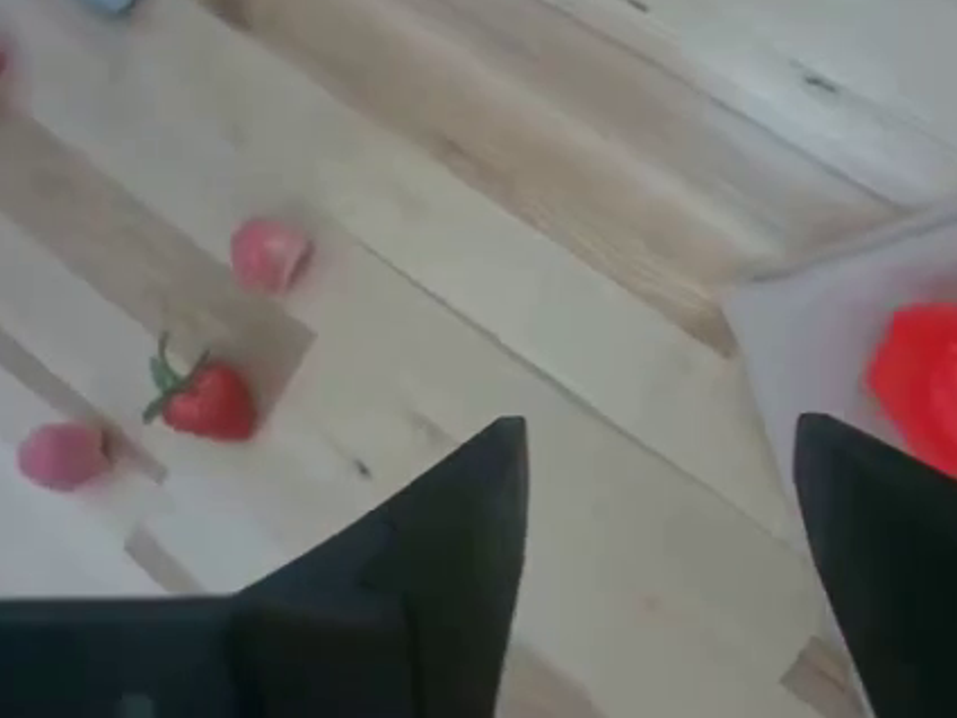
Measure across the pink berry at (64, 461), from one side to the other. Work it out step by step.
Real size ≈ 2.9 cm
Edges: (64, 423), (64, 491)
Size in pixels = 491 − 423 = 68 px
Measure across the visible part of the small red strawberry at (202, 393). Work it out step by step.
Real size ≈ 3.0 cm
Edges: (193, 434), (211, 360)
Size in pixels = √((211 − 193)² + (434 − 360)²) = 76 px
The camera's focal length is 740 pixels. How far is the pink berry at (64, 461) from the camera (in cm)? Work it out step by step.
Distance = focal length × real size / size in pixels = 740 × 2.9 / 68 = 31.6 cm
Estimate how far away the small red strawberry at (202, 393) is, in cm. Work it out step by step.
Distance = focal length × real size / size in pixels = 740 × 3.0 / 76 = 29.2 cm
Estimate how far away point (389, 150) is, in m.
0.302
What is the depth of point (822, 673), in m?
0.264
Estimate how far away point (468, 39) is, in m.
0.295
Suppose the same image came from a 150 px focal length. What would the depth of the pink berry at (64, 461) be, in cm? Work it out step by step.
Distance = focal length × real size / size in pixels = 150 × 2.9 / 68 = 6.4 cm
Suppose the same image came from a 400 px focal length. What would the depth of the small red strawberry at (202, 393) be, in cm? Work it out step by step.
Distance = focal length × real size / size in pixels = 400 × 3.0 / 76 = 15.8 cm
